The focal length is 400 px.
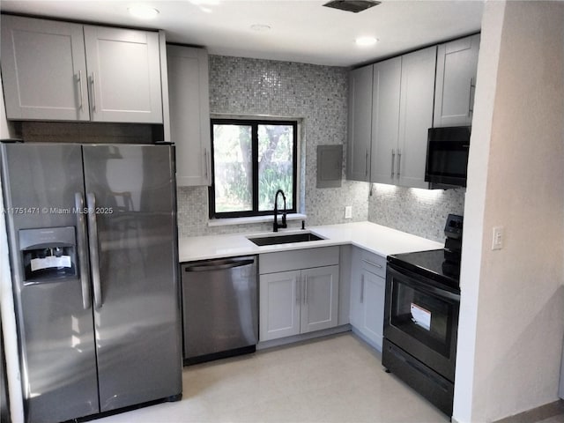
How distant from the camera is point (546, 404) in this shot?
8.10 feet

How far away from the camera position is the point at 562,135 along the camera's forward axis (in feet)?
7.36

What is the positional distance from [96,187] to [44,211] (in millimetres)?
295

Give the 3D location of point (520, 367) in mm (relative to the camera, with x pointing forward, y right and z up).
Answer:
(2357, 1418, -930)

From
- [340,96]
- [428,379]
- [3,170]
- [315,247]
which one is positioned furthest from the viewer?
[340,96]

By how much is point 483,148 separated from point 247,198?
2158 mm

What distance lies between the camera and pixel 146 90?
2664 mm

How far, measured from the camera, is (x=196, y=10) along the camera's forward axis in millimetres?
2234

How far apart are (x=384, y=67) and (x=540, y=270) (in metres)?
1.98

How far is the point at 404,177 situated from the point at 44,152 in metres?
2.51

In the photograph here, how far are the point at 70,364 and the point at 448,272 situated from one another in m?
2.35

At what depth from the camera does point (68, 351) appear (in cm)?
234

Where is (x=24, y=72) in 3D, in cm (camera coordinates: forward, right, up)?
(237, -154, 83)

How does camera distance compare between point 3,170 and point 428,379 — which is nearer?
point 3,170

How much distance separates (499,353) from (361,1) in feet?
6.87

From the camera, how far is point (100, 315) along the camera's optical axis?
2.38 m

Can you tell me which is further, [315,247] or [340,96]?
[340,96]

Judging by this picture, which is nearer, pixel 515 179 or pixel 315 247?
pixel 515 179

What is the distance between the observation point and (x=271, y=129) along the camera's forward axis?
3.72 metres

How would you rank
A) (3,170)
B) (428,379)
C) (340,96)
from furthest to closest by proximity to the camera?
(340,96) > (428,379) > (3,170)

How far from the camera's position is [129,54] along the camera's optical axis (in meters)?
2.59

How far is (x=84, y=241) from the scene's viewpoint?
2.26m

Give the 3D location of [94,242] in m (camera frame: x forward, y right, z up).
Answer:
(2.27, -1.07, -0.18)
